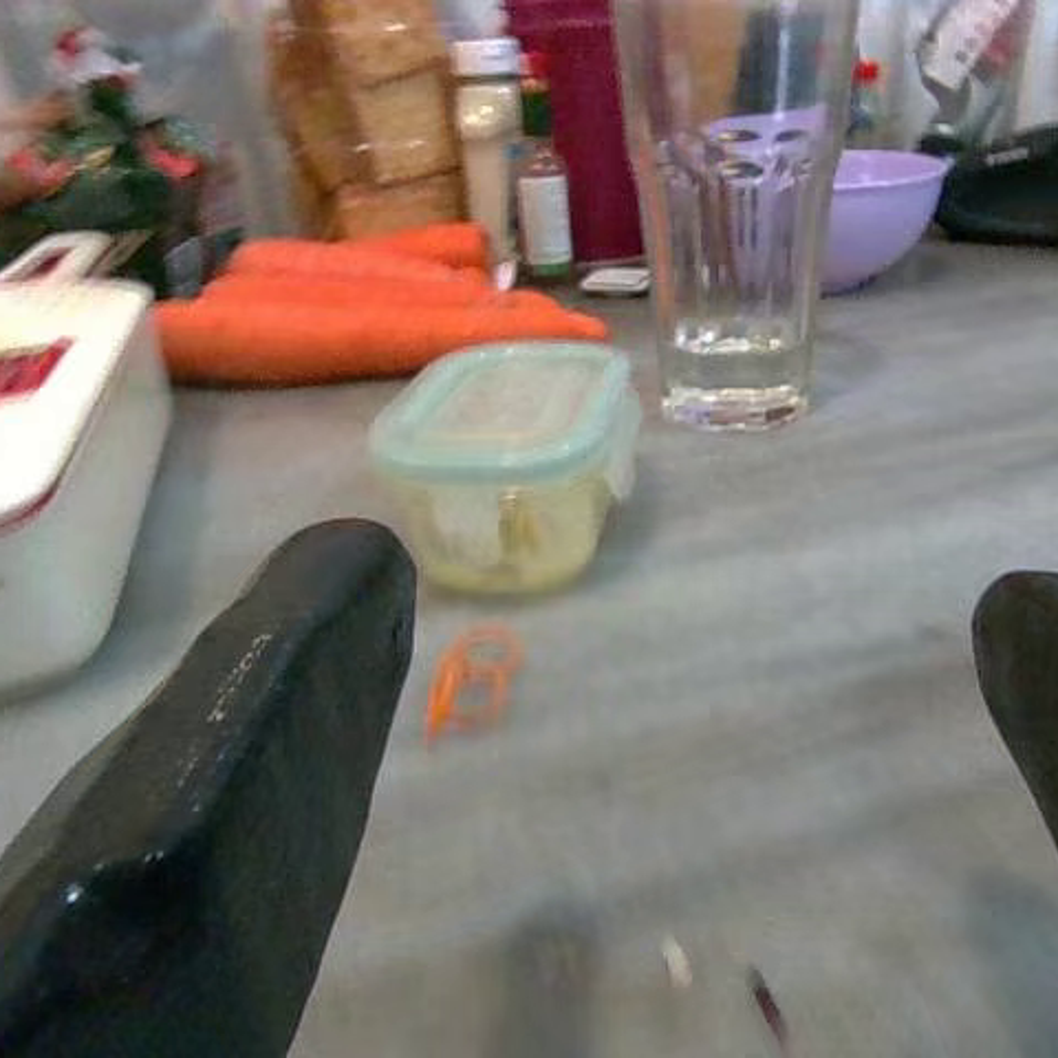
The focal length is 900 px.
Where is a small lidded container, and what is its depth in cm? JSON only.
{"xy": [510, 461], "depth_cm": 21.9}
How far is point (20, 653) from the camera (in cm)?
20.2
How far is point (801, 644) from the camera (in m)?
0.21
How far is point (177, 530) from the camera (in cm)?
28.4
